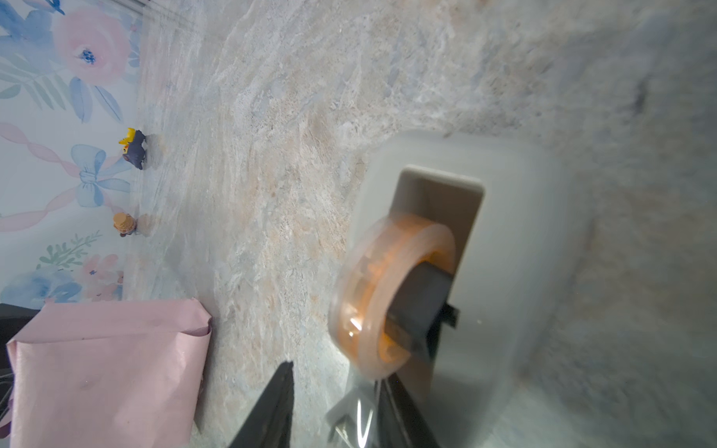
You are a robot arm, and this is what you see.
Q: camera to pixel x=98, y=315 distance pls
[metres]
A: 0.233 m
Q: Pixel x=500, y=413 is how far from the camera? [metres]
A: 0.103 m
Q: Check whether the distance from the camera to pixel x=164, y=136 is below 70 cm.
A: yes
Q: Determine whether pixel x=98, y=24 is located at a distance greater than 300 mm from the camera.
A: yes
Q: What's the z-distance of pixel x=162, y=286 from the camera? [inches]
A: 15.6 in
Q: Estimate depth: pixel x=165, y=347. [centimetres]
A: 23.5 cm
